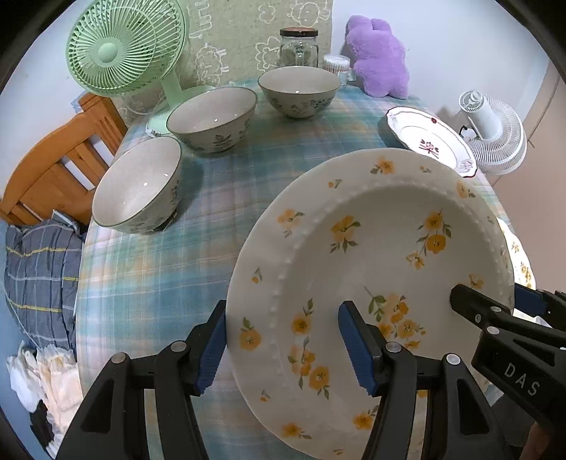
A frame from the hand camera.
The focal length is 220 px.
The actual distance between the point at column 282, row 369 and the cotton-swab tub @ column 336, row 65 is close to 19.2 inches.
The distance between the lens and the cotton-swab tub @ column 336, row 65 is 12.4 inches.
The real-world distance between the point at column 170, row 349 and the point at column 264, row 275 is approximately 2.2 inches.
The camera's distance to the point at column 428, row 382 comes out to 2.3 inches.
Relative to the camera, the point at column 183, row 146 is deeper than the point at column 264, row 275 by 7.7 inches.
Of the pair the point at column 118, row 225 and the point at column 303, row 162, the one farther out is the point at column 303, row 162.
